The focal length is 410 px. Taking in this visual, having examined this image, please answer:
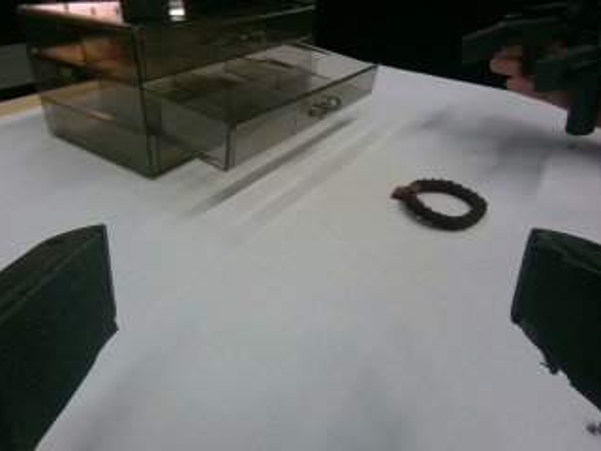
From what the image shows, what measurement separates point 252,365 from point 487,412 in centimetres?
10.0

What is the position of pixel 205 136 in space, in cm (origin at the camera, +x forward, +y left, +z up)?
(25.5, 6.1, 5.7)

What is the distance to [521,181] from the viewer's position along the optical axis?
0.349m

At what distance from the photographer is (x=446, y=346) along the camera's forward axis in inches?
7.81

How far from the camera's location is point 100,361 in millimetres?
170

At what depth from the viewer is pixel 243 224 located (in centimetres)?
26.4

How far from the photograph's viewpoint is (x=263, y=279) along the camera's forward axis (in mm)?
224

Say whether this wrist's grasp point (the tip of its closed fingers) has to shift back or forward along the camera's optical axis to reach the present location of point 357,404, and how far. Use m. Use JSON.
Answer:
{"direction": "forward", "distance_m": 0.055}

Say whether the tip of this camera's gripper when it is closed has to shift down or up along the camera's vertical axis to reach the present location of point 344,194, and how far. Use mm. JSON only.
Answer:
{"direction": "up", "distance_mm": 30}

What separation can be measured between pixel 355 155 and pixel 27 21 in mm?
282

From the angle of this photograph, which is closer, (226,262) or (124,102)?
(226,262)

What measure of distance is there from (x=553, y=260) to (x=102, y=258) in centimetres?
9.2

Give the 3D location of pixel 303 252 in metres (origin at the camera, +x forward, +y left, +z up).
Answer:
(0.245, -0.001, -0.016)

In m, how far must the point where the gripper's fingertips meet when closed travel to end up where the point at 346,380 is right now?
0.090

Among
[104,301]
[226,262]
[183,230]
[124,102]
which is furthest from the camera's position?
[124,102]

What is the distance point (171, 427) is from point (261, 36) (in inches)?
12.36

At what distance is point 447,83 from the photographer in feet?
1.874

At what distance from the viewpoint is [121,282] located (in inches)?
8.27

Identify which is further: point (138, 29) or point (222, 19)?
point (222, 19)

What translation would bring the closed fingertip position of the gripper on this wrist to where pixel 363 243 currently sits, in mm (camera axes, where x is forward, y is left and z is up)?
(146, -36, -5)

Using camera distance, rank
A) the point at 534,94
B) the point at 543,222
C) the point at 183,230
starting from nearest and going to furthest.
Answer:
the point at 183,230 → the point at 543,222 → the point at 534,94

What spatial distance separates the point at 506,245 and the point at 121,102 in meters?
0.278

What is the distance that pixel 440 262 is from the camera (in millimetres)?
250

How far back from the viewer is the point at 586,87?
36.7 cm

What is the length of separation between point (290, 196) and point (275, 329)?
125mm

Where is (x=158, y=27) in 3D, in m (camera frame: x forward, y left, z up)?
(0.257, 0.093, 0.129)

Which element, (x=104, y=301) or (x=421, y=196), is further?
(x=421, y=196)
